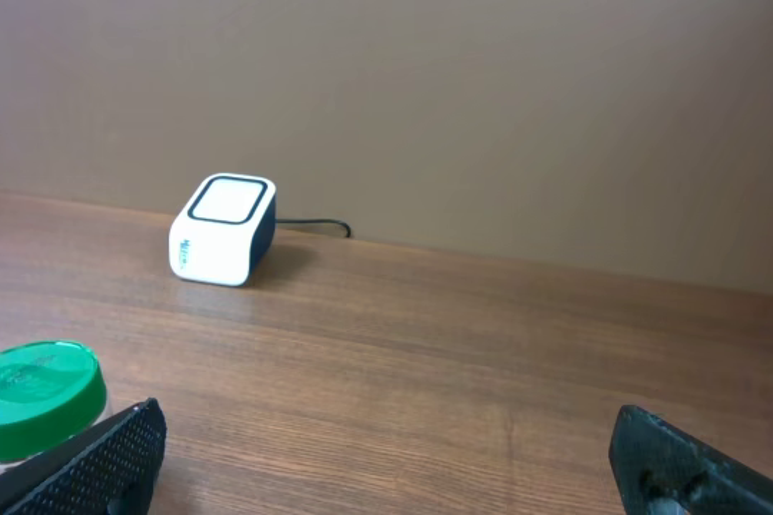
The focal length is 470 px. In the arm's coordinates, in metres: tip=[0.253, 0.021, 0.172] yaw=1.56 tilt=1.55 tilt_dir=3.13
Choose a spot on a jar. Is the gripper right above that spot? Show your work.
Jar: at (27, 398)
Where the gripper would land: below the picture
Offset right in the picture ≈ -0.167 m
Offset up in the picture ≈ 0.100 m
Picture right, in the arm's axes = (cos(yaw), sin(yaw)) = (cos(1.56), sin(1.56)) = (0.011, 1.000)
Picture up, in the arm's axes = (-sin(yaw), cos(yaw)) = (-1.000, 0.011)
Move = offset right × picture right + offset up × picture up = -0.167 × (0.011, 1.000) + 0.100 × (-1.000, 0.011) = (-0.102, -0.166) m
Target = tip + move = (0.253, 0.021) + (-0.102, -0.166) = (0.151, -0.145) m
Length of the move = √((-0.102)² + (-0.166)²) = 0.195 m
Lined up (within 0.02 m)? 0.195 ≥ 0.02, so no
